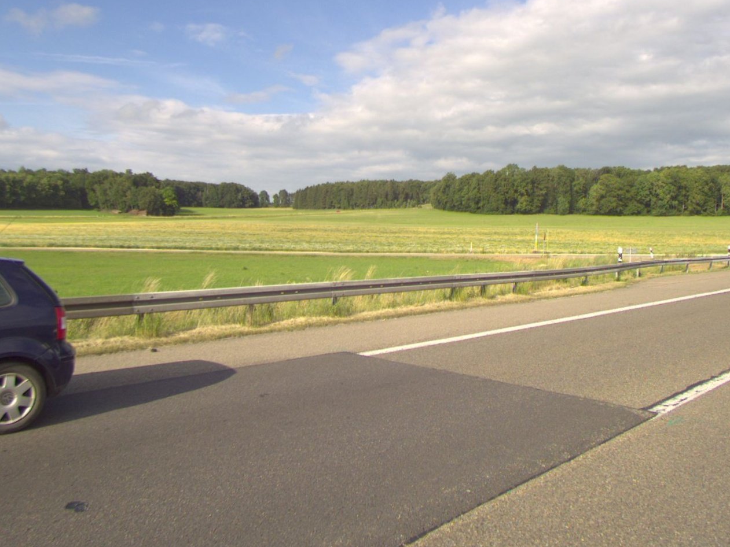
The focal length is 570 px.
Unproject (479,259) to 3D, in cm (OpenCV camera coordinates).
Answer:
(1191, -147, 6031)

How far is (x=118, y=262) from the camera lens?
53127mm

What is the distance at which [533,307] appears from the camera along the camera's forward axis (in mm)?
13784

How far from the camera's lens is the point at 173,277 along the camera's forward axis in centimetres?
3921

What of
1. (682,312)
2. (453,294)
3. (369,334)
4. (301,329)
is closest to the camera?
(369,334)

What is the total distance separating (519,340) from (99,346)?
6.20 meters

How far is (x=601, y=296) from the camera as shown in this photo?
1659 cm

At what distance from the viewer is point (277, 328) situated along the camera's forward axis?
398 inches

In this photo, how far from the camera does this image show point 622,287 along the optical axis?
1984 centimetres

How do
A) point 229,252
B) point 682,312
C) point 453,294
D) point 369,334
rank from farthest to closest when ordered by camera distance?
point 229,252, point 453,294, point 682,312, point 369,334

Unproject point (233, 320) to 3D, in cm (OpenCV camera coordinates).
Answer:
(-233, 80, 1017)

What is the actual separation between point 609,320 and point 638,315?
87 cm

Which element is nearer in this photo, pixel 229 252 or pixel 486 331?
pixel 486 331

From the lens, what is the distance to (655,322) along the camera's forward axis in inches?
442

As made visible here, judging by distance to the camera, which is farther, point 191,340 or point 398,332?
point 398,332

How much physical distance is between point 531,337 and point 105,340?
6534 millimetres

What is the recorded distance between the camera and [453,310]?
42.8 ft

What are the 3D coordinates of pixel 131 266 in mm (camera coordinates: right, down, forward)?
(-19987, -560, 48879)

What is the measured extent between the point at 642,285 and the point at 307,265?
1362 inches

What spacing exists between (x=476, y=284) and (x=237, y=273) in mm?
29818

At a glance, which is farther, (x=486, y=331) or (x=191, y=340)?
(x=486, y=331)

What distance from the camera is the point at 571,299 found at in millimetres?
15629

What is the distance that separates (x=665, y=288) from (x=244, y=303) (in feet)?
48.5
